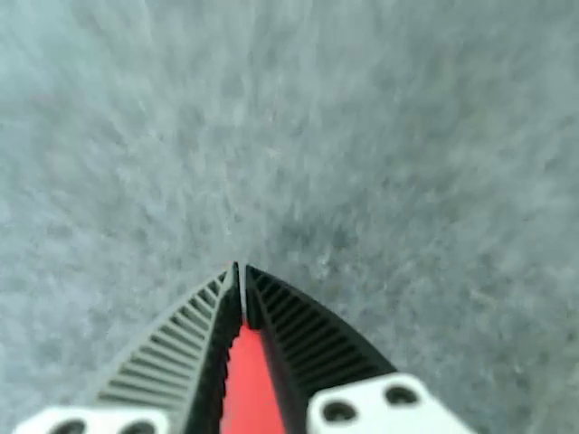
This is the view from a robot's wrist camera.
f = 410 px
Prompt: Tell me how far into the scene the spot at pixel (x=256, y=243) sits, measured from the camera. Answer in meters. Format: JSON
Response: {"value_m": 0.147}

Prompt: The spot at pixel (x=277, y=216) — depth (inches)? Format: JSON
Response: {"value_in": 5.8}

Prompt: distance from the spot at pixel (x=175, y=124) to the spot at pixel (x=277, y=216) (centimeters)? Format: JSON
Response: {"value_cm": 4.9}

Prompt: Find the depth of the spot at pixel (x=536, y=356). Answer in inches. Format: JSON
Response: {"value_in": 6.0}

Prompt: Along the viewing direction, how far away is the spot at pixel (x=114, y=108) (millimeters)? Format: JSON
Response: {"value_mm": 147}

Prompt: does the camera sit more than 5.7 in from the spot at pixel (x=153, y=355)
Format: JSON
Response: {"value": false}

